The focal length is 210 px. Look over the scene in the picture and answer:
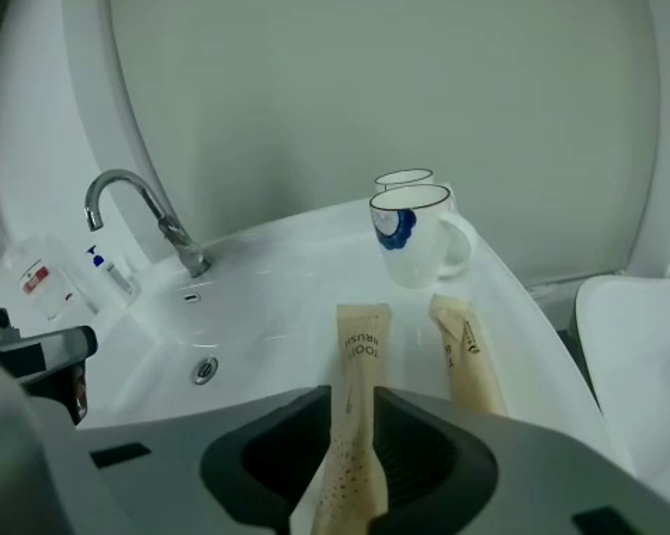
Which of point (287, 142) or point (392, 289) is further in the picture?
point (287, 142)

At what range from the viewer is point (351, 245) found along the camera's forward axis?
0.345 m

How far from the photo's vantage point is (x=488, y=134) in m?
0.357

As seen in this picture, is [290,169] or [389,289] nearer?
[389,289]

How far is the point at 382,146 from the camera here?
425mm

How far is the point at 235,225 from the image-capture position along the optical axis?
1.950 ft

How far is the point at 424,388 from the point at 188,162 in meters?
0.716

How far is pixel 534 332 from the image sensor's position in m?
0.117

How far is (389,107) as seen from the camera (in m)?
0.378

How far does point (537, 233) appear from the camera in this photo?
43.4 cm

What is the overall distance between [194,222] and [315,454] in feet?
2.384

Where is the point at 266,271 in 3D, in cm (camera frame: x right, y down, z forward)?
(-11.5, 0.6, 35.1)

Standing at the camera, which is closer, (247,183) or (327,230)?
(327,230)

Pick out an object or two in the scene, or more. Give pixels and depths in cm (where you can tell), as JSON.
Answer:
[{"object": "white ceramic sink ledge", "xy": [410, 341], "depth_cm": 17.0}, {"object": "tan paper-wrapped toothbrush packet", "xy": [364, 341]}, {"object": "basin", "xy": [242, 320], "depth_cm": 38.9}]

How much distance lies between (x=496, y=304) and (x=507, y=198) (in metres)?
0.434

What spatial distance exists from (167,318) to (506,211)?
34.32 inches

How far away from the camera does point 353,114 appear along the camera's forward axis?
0.400 metres

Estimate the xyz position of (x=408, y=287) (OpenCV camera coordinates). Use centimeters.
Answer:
(8.0, 2.1, 22.3)
